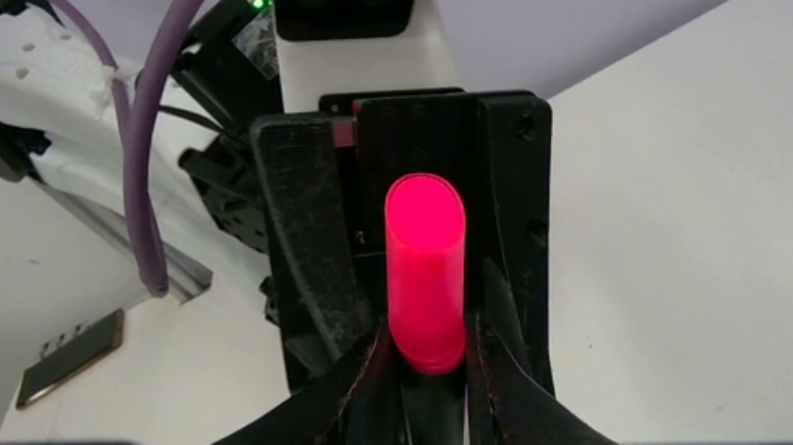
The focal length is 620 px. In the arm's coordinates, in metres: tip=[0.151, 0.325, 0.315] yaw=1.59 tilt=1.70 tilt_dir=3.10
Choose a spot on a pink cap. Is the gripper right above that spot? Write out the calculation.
Pink cap: at (425, 210)
Where the gripper would land: below the picture
Gap right in the picture ≈ 0.018 m
Gap up in the picture ≈ -0.004 m
Picture right, in the arm's axes = (cos(yaw), sin(yaw)) = (cos(1.59), sin(1.59)) = (-0.019, 1.000)
Picture up, in the arm's axes = (-sin(yaw), cos(yaw)) = (-1.000, -0.019)
Move = gap right * picture right + gap up * picture up = 0.018 * (-0.019, 1.000) + (-0.004) * (-1.000, -0.019) = (0.004, 0.018) m
Goal = tip + move = (0.151, 0.325) + (0.004, 0.018) = (0.155, 0.343) m
Distance to move = sqrt(0.004^2 + 0.018^2) = 0.018 m
Lined up (within 0.02 m)? 0.018 < 0.02, so yes
